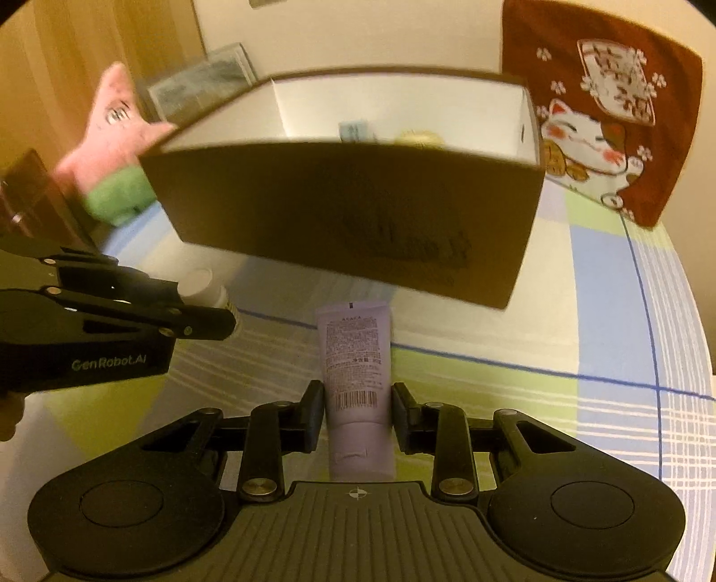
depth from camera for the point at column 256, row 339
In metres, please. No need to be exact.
0.25 m

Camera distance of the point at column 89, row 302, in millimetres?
94 mm

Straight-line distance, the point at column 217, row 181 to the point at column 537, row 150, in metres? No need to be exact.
0.23 m

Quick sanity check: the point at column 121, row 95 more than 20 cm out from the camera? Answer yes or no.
yes

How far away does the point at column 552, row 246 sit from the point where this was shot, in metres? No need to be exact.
0.27 m

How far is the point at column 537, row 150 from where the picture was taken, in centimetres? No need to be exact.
16 cm

